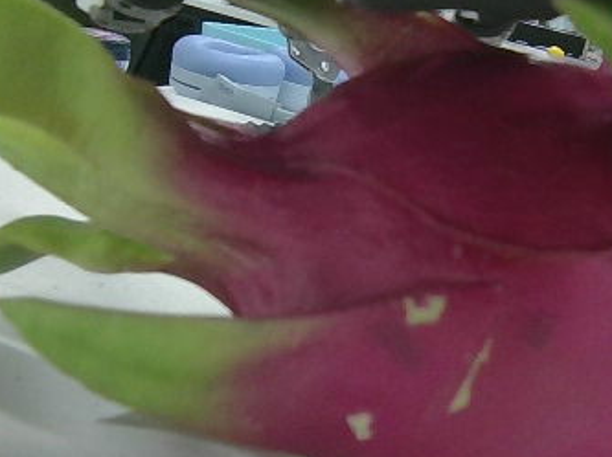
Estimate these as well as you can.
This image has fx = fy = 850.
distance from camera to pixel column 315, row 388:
12.7 centimetres
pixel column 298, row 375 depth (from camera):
12.6 centimetres
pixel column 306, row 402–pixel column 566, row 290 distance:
4.2 centimetres
